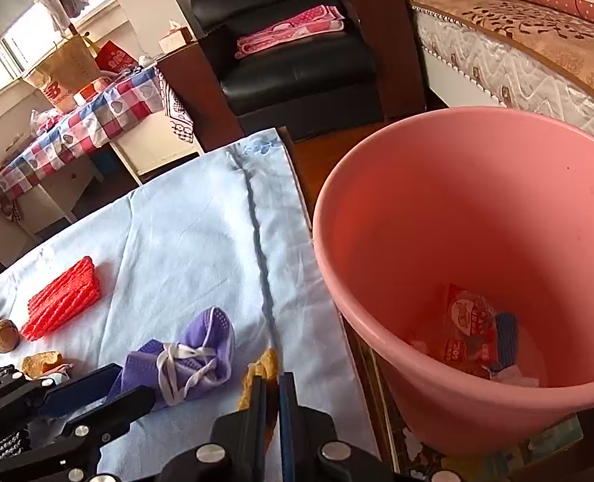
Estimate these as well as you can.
Is the spot at (264, 33) nearer the camera than the dried orange peel seen at (262, 369) is? If something is missing from the image, reply "absent".
No
Tell me how far it is between the spot at (547, 369) and the spot at (70, 302).
Estimated: 0.475 metres.
Give the pixel coordinates of the bin. If something is missing from the image, reply "absent".
(503, 207)
At which pixel can you see a red wrapper, and how far away, in m? If something is missing from the image, reply "absent".
(469, 321), 0.314 metres
